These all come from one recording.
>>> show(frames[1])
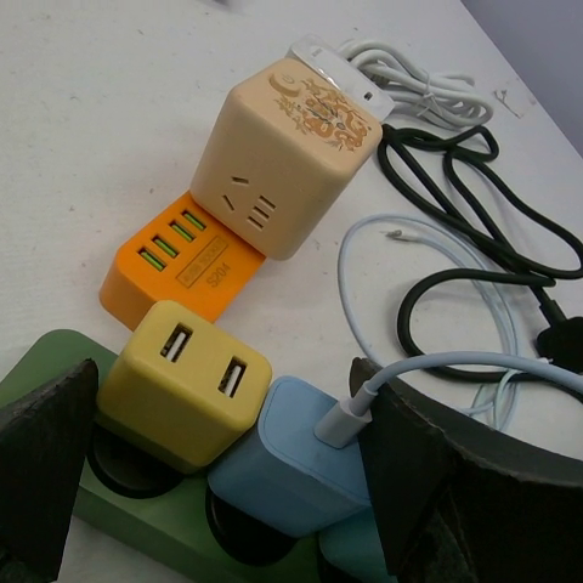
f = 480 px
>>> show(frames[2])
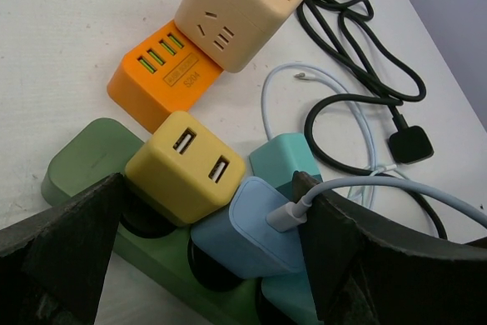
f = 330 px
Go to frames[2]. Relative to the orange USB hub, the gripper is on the right.
